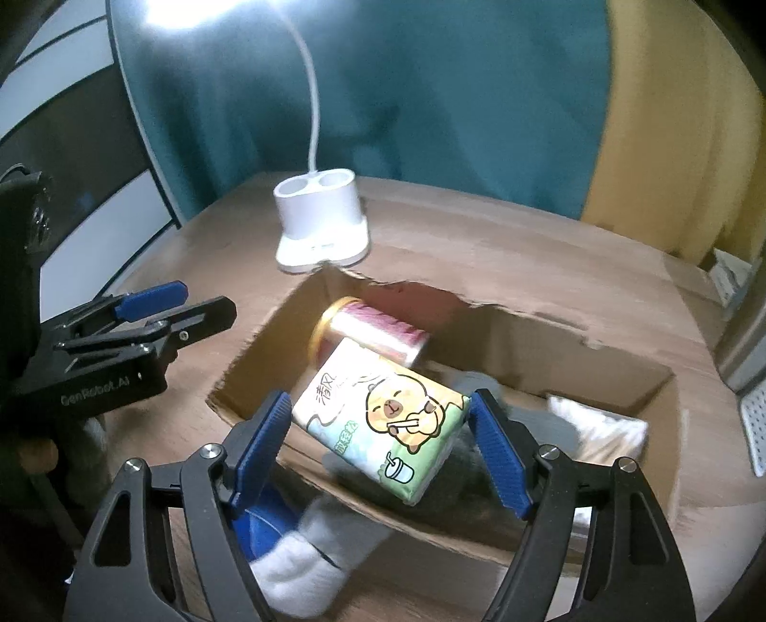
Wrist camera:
[request] How far is the cartoon capybara from where the picture was taken?
(A) 22.8 cm (B) 2.4 cm (C) 10.8 cm (D) 5.1 cm
[reply] C
[request] In this image, is the cartoon capybara narrower than 3.4 cm?
(A) No (B) Yes
[reply] B
[request] Checking: how far is the box near x=538, y=357 from my camera right now?
(A) 35.1 cm (B) 16.2 cm
[reply] B
